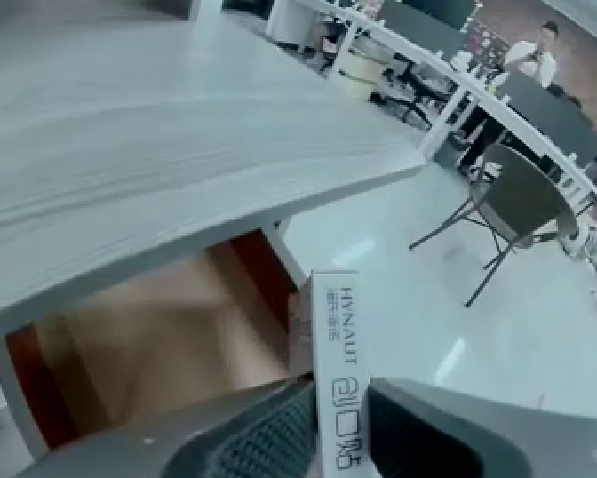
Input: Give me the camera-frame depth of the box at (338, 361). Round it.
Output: 10 cm
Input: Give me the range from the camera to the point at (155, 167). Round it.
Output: 10 cm
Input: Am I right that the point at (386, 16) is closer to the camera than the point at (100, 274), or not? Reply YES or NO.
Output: NO
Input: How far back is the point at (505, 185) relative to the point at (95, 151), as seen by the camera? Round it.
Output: 79 cm
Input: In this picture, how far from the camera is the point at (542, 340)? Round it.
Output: 125 cm
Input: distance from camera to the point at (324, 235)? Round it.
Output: 121 cm
